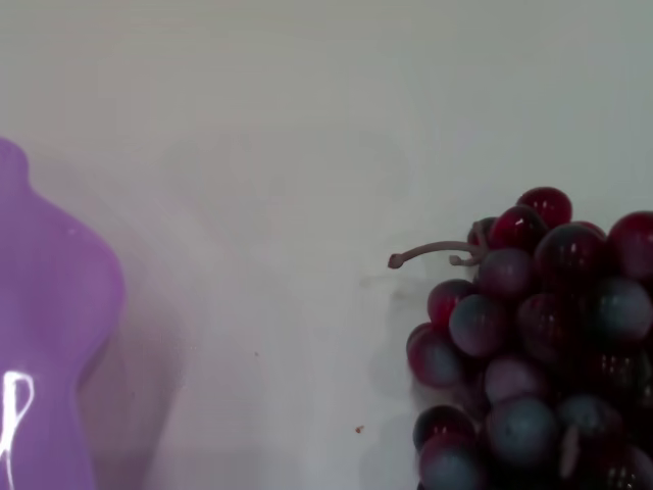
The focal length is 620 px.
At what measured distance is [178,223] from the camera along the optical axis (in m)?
0.283

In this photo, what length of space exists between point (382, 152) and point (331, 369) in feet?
0.370

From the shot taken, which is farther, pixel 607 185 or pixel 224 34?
pixel 224 34

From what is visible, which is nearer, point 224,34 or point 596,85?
point 596,85

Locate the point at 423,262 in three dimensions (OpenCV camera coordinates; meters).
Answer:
(0.038, 0.007, 0.261)

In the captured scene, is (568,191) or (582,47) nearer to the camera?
(568,191)

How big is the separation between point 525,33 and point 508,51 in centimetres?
1.7

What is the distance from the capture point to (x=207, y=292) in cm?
26.1

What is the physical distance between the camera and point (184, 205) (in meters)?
0.288

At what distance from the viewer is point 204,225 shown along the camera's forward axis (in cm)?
28.1

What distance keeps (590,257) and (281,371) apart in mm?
121

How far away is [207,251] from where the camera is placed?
10.73 inches

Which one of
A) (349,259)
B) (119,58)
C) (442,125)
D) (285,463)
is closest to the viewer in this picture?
(285,463)

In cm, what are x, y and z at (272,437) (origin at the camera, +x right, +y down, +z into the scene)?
(-2.2, 6.9, 22.5)

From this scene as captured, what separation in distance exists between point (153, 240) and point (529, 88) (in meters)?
0.199

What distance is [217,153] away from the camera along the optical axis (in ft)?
1.002

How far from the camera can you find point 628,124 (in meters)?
0.296

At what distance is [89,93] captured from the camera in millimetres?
338

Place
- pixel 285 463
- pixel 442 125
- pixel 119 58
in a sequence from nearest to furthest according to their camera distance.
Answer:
pixel 285 463
pixel 442 125
pixel 119 58

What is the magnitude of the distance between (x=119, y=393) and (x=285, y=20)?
230mm

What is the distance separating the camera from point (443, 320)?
0.203 meters

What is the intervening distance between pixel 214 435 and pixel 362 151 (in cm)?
14.7

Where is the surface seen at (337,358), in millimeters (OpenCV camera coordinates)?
(1, 44, 240)
